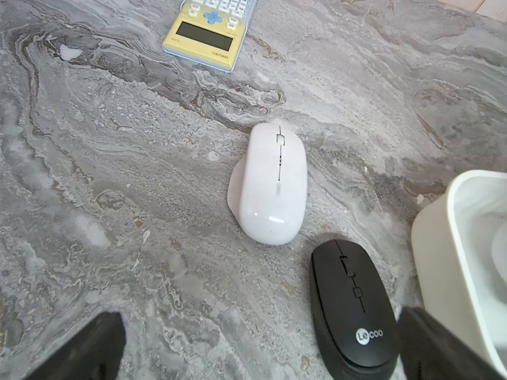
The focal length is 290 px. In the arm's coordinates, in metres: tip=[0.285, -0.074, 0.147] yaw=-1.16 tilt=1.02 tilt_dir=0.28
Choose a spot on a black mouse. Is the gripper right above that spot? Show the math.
Black mouse: pixel (351, 311)
Spot straight below the gripper: (220, 331)
Gap right in the picture: about 0.089 m
Gap up in the picture: about 0.011 m
Picture right, in the arm's axes = (cos(yaw), sin(yaw)) = (cos(-1.16), sin(-1.16)) = (0.399, -0.917)
Picture up, in the arm's axes = (-sin(yaw), cos(yaw)) = (0.917, 0.399)
Move = gap right * picture right + gap up * picture up = 0.089 * (0.399, -0.917) + 0.011 * (0.917, 0.399) = (0.046, -0.077) m
Goal = tip + move = (0.285, -0.074) + (0.046, -0.077) = (0.331, -0.151) m
Length of the move = sqrt(0.046^2 + (-0.077)^2) = 0.090 m
Lined up (within 0.02 m)? 0.090 >= 0.02, so no
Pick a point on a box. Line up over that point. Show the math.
Box: pixel (438, 229)
Spot straight below the gripper: (220, 331)
Gap right in the picture: about 0.161 m
Gap up in the picture: about 0.064 m
Picture right, in the arm's axes = (cos(yaw), sin(yaw)) = (cos(-1.16), sin(-1.16)) = (0.399, -0.917)
Picture up, in the arm's axes = (-sin(yaw), cos(yaw)) = (0.917, 0.399)
Move = gap right * picture right + gap up * picture up = 0.161 * (0.399, -0.917) + 0.064 * (0.917, 0.399) = (0.123, -0.122) m
Goal = tip + move = (0.285, -0.074) + (0.123, -0.122) = (0.408, -0.196) m
Length of the move = sqrt(0.123^2 + (-0.122)^2) = 0.173 m
Already lined up (within 0.02 m)? 0.173 >= 0.02, so no
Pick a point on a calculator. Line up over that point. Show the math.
Calculator: pixel (214, 15)
Spot straight below the gripper: (220, 331)
Gap right in the picture: about -0.029 m
Gap up in the picture: about 0.299 m
Picture right, in the arm's axes = (cos(yaw), sin(yaw)) = (cos(-1.16), sin(-1.16)) = (0.399, -0.917)
Picture up, in the arm's axes = (-sin(yaw), cos(yaw)) = (0.917, 0.399)
Move = gap right * picture right + gap up * picture up = -0.029 * (0.399, -0.917) + 0.299 * (0.917, 0.399) = (0.263, 0.146) m
Goal = tip + move = (0.285, -0.074) + (0.263, 0.146) = (0.548, 0.072) m
Length of the move = sqrt(0.263^2 + 0.146^2) = 0.301 m
Already lined up (within 0.02 m)? 0.301 >= 0.02, so no
